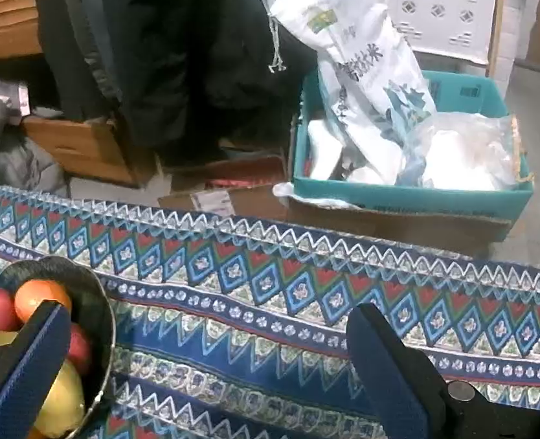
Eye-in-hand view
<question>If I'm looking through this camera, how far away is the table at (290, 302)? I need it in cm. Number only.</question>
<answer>39.4</answer>
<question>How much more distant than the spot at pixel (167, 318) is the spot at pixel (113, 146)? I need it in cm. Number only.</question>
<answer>51.6</answer>
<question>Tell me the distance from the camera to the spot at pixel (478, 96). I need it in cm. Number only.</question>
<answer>63.2</answer>
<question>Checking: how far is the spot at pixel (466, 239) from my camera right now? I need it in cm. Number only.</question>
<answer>54.7</answer>
